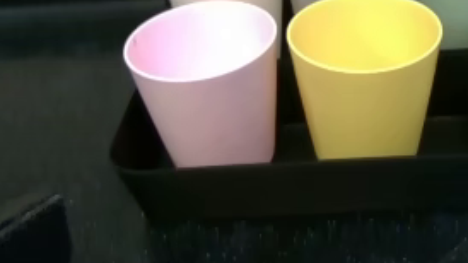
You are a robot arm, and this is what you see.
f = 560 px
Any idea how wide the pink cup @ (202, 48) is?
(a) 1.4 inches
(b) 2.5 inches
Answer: b
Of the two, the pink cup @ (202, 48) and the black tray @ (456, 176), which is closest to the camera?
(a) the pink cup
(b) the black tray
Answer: b
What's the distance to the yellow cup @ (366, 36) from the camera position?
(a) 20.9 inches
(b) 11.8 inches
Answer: b
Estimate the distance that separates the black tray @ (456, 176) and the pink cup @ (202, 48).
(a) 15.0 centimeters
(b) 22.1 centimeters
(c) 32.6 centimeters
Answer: a
